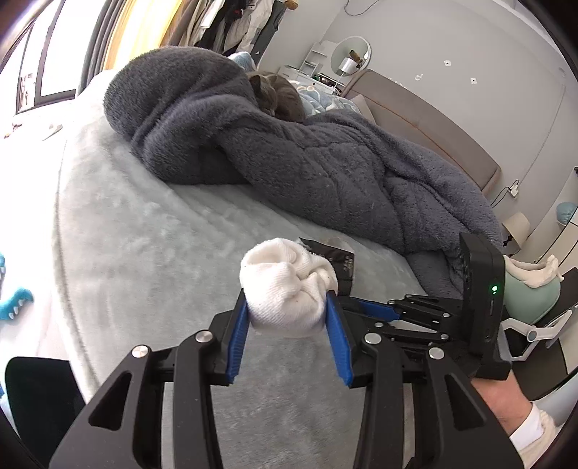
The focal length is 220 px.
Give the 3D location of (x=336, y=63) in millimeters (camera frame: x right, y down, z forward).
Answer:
(526, -1890, 1791)

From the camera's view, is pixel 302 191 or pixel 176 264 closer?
pixel 176 264

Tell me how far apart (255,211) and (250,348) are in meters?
0.187

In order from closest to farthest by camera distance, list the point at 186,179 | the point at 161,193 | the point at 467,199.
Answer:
the point at 161,193, the point at 186,179, the point at 467,199

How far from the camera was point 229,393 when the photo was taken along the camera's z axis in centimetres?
11.8

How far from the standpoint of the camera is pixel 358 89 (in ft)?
5.314

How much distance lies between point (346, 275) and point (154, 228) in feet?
0.673

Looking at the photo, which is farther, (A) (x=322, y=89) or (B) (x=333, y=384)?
(A) (x=322, y=89)

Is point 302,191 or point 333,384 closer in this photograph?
point 333,384

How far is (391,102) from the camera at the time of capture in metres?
1.505

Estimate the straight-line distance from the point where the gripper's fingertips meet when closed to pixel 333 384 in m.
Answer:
0.097

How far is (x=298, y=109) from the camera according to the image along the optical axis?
51.1 centimetres

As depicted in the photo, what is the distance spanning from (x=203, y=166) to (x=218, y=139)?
0.042 meters

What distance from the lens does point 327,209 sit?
1.047ft

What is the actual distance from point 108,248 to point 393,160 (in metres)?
0.510

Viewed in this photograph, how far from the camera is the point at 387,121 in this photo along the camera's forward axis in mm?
1529

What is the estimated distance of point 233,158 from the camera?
0.252 meters

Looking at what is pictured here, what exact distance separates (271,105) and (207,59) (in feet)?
0.693

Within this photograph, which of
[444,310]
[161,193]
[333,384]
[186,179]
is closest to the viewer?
[333,384]

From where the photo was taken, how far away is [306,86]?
0.763m

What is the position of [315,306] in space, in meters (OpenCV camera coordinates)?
(0.015, 0.034, 0.109)

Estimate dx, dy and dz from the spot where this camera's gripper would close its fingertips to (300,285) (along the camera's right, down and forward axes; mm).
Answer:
(7, -11, -18)

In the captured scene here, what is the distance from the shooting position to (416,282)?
360 millimetres

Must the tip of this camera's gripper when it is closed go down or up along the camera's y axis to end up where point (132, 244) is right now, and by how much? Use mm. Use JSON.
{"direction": "up", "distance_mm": 30}

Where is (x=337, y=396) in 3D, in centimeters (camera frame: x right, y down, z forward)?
(4.1, 12.9, 14.6)

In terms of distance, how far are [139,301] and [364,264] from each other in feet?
0.951

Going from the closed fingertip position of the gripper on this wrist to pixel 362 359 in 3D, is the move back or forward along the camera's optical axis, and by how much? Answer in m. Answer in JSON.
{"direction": "back", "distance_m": 0.063}
